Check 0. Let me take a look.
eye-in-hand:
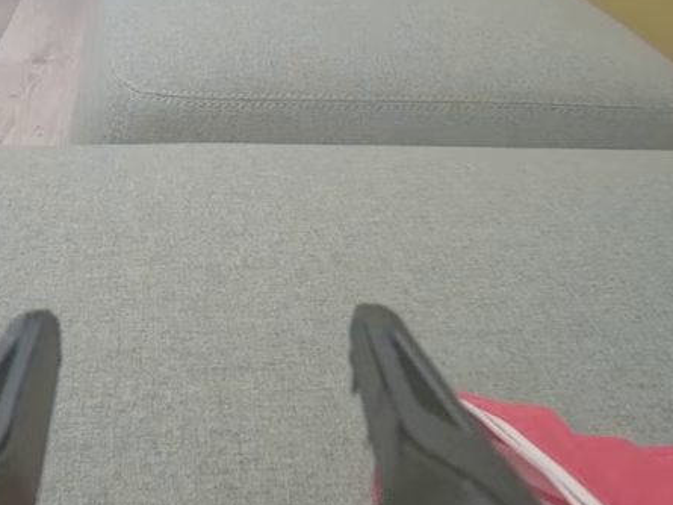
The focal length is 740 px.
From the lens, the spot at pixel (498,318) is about 30.6 centimeters away.
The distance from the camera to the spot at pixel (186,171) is 39.8 centimeters.
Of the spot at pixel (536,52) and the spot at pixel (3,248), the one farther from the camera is the spot at pixel (536,52).
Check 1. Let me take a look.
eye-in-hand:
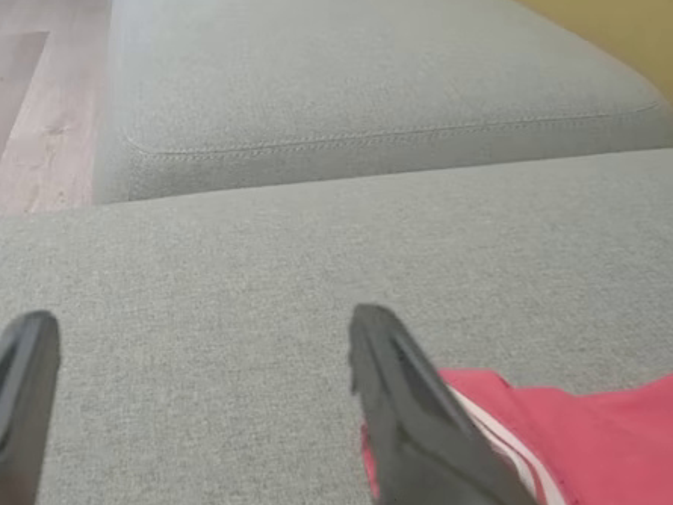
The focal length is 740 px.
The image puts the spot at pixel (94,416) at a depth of 29.8 centimeters.
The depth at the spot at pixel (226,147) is 65.6 centimeters.
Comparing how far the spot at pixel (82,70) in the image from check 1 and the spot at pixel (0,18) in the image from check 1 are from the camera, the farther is the spot at pixel (0,18) in the image from check 1.
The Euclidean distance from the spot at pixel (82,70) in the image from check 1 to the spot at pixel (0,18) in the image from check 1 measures 79.0 centimeters.
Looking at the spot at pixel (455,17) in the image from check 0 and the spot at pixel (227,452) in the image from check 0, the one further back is the spot at pixel (455,17) in the image from check 0.
